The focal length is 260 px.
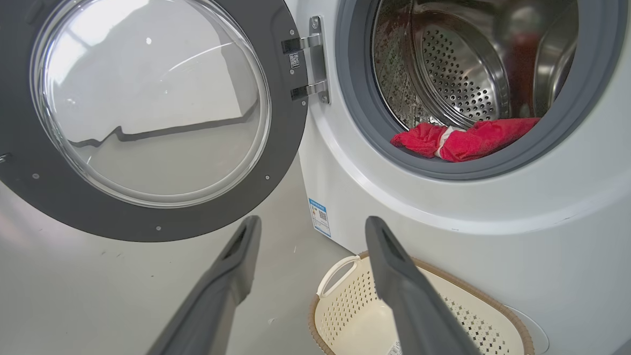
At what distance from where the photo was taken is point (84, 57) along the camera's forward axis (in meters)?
0.28

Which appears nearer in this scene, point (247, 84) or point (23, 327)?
point (247, 84)

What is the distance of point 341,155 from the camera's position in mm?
538

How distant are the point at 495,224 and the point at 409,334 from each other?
37.6cm

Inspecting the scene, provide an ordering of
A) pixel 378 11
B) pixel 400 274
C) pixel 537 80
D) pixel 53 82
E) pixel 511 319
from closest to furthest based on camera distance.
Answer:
1. pixel 400 274
2. pixel 53 82
3. pixel 511 319
4. pixel 378 11
5. pixel 537 80

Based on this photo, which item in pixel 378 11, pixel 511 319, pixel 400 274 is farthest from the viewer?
pixel 378 11

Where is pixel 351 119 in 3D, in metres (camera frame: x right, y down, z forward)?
(0.065, -0.104, 0.492)

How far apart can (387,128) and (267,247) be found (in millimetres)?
488

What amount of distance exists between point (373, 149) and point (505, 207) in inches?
8.52

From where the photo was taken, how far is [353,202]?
1.846 ft

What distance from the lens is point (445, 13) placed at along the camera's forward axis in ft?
2.08

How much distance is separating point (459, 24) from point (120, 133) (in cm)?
70.4

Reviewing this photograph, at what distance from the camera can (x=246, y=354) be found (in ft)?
1.63

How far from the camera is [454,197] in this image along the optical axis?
403 mm

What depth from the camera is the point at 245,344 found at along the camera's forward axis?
517 millimetres

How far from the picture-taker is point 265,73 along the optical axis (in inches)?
16.57

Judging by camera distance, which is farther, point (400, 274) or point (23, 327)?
point (23, 327)

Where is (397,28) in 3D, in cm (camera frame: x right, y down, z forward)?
(19.6, -35.9, 67.1)

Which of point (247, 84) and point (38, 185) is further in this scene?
point (247, 84)

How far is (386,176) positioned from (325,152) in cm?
13.8

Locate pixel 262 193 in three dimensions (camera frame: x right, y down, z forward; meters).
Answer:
(-0.102, 0.031, 0.498)

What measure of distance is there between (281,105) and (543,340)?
548 millimetres

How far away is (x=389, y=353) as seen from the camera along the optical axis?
468mm
